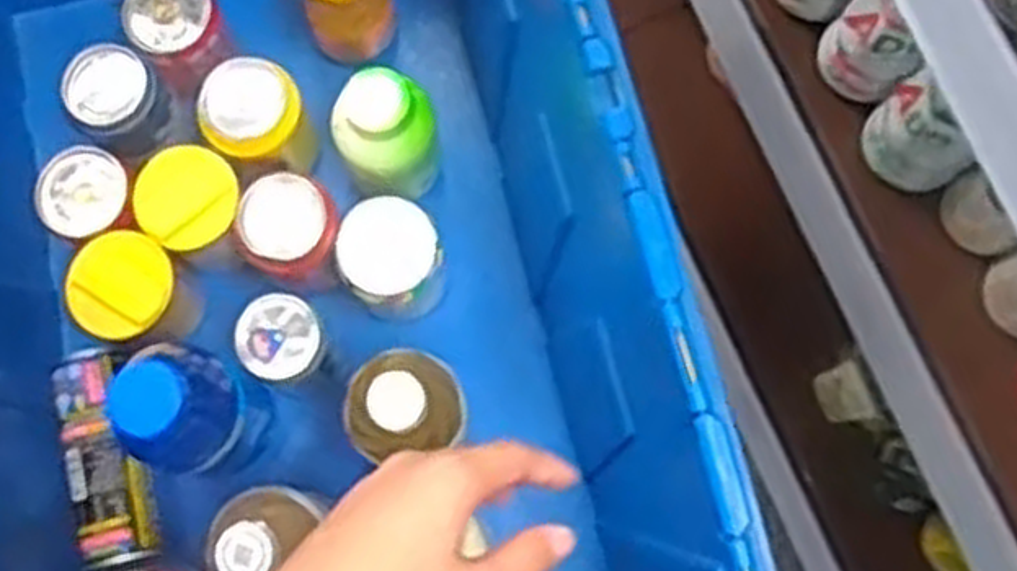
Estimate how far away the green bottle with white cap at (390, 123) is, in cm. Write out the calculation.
Edges: (383, 65), (383, 193)
Real size ~ 8.2 cm
Size in pixels = 193 - 65 = 128 px
Focal length ~ 1260 px
Distance from the camera = focal length * real size / size in pixels = 1260 * 8.2 / 128 = 80.7 cm
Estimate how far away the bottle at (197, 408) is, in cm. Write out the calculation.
Edges: (104, 408), (270, 408)
Real size ~ 9.6 cm
Size in pixels = 270 - 104 = 166 px
Distance from the camera = focal length * real size / size in pixels = 1260 * 9.6 / 166 = 72.9 cm
